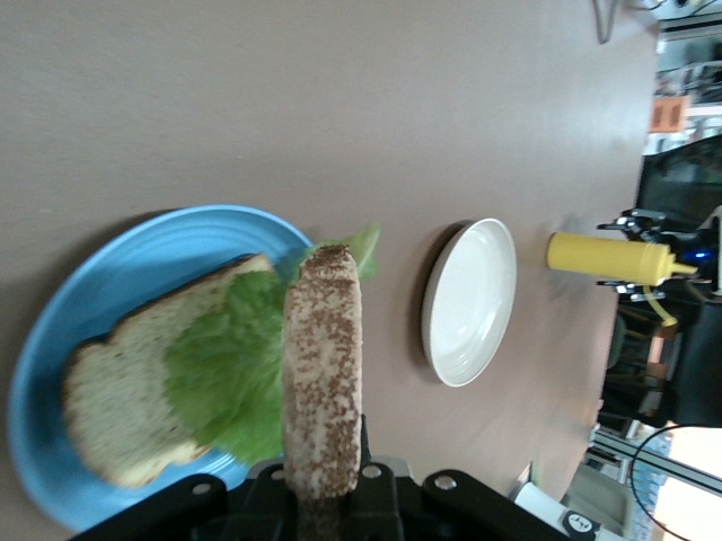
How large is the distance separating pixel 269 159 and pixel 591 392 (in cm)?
129.8

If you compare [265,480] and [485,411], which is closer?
[265,480]

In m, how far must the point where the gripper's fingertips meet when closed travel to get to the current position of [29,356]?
0.140

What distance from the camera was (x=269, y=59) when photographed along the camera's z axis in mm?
279

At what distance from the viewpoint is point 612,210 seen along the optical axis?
1058 millimetres

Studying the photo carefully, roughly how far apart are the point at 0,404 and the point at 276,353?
138mm

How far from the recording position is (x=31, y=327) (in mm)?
209

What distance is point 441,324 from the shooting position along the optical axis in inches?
19.61

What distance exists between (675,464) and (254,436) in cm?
147.7

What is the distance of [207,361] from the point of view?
0.823 ft

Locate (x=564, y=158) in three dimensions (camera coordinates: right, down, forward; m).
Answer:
(0.335, -0.196, 0.727)

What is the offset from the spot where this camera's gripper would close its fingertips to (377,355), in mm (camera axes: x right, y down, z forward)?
(23, 16, 260)

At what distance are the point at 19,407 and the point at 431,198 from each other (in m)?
0.365

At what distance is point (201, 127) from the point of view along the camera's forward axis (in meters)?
0.254

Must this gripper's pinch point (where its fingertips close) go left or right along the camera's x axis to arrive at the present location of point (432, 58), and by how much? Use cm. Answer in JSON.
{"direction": "right", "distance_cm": 7.4}

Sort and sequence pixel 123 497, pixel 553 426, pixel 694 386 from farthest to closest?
pixel 694 386
pixel 553 426
pixel 123 497

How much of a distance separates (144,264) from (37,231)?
49 mm

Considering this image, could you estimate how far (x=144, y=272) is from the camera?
0.776 ft

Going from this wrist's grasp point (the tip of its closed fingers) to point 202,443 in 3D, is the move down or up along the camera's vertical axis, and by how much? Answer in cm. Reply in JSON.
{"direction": "down", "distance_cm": 4.0}

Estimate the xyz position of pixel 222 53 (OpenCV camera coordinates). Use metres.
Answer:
(-0.084, -0.131, 0.256)

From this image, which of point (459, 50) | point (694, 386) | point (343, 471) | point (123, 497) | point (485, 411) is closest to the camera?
point (343, 471)

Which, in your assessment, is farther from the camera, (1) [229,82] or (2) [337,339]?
(1) [229,82]

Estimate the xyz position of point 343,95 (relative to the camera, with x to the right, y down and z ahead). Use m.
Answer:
(-0.016, -0.137, 0.332)

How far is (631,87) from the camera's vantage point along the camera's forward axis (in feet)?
3.244

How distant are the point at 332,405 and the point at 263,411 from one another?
184 millimetres

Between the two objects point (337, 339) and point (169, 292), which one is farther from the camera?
point (169, 292)

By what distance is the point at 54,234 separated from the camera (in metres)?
0.209
